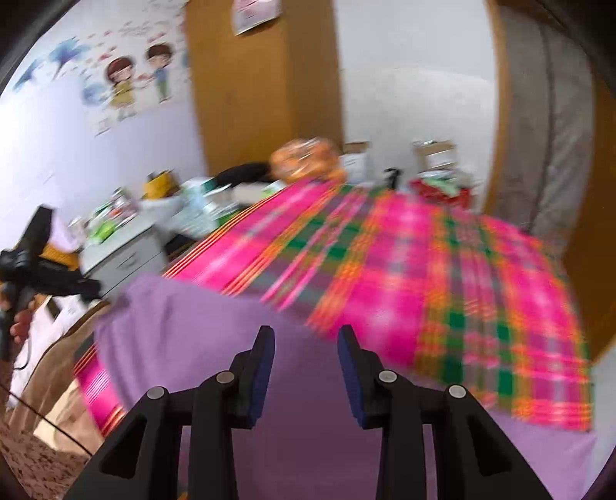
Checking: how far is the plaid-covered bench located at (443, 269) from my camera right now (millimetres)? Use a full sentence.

Along the camera's viewing axis, the plaid-covered bench located at (443, 269) is 326 millimetres out.

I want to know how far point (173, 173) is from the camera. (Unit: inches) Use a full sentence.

The camera is separated from point (173, 173) by 43 inches.

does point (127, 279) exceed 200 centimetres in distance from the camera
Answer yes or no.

No.

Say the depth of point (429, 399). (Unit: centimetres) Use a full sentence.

The camera sees point (429, 399) at a depth of 6 centimetres.

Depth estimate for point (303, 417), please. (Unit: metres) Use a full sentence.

Relative to the camera, point (303, 417) sits at a depth of 0.18 metres.

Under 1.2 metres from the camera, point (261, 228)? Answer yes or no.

Yes.

